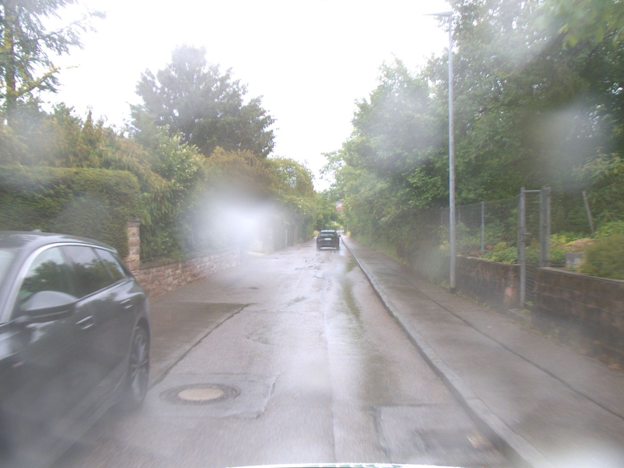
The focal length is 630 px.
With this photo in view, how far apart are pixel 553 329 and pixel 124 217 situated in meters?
8.09

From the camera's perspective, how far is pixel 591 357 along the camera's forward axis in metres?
6.71

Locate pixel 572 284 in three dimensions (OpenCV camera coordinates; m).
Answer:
(3.23, 0.60, 7.77)

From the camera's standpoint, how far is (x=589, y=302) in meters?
7.27

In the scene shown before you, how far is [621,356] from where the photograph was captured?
6.39 m

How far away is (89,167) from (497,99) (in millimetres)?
11714

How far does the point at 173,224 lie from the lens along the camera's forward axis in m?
15.6

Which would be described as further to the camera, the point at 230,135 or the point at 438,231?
the point at 230,135

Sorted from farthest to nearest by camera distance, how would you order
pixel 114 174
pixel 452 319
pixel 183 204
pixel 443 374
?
1. pixel 183 204
2. pixel 114 174
3. pixel 452 319
4. pixel 443 374

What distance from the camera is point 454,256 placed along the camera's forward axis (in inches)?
554

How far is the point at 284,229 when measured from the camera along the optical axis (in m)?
49.4

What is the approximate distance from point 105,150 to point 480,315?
8046mm

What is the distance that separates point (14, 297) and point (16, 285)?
8cm

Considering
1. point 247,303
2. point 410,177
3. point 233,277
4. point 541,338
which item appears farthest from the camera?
point 233,277

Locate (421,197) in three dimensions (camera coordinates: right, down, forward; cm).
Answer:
(305, -96, 1749)

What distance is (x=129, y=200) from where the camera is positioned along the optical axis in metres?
12.4

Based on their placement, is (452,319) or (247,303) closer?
(452,319)

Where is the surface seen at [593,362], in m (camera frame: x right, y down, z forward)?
(2.95, 1.28, 6.56)

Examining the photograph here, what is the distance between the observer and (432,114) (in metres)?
17.8

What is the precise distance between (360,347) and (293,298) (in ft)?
22.4

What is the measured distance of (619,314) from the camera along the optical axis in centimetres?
653

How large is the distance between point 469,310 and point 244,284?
809 centimetres

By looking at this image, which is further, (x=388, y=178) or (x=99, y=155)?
(x=388, y=178)
